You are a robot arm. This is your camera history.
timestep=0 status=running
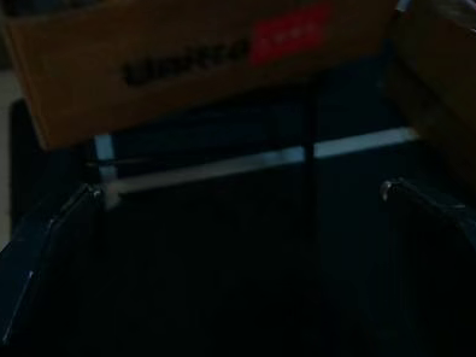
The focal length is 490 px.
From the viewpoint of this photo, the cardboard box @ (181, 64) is 0.500 m away.
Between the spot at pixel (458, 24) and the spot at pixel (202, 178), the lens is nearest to the spot at pixel (458, 24).
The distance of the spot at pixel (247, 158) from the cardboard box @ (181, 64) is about 0.549 m.
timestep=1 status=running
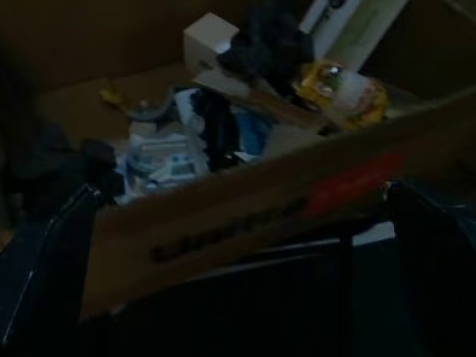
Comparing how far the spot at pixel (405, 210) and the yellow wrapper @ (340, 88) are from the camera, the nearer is the spot at pixel (405, 210).
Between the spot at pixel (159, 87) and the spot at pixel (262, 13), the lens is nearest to the spot at pixel (262, 13).
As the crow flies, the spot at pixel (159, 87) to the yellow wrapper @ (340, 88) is 0.233 m.
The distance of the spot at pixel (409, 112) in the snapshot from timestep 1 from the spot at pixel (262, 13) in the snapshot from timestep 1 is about 0.190 m.
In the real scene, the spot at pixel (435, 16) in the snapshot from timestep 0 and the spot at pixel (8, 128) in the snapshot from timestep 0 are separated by 0.884 m, point to point.
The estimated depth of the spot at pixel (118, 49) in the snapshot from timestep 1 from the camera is 0.572 m.
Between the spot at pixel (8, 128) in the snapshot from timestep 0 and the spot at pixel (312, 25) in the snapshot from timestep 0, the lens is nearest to the spot at pixel (312, 25) in the snapshot from timestep 0.
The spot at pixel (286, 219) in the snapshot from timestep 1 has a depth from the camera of 0.443 m.
